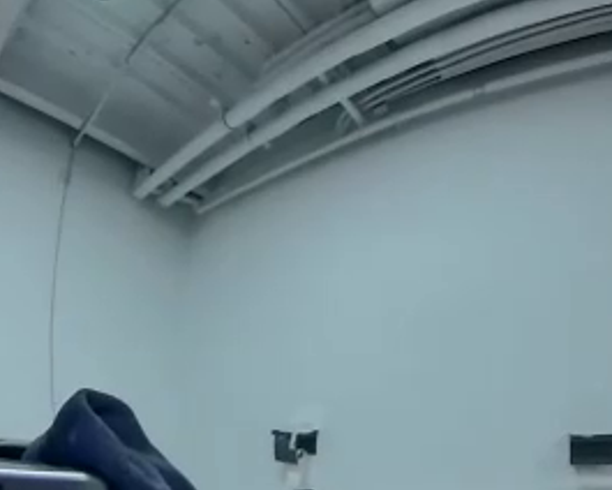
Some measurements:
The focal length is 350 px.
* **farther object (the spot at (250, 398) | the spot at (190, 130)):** the spot at (190, 130)
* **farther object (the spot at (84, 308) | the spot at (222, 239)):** the spot at (222, 239)
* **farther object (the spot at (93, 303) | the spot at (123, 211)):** the spot at (123, 211)
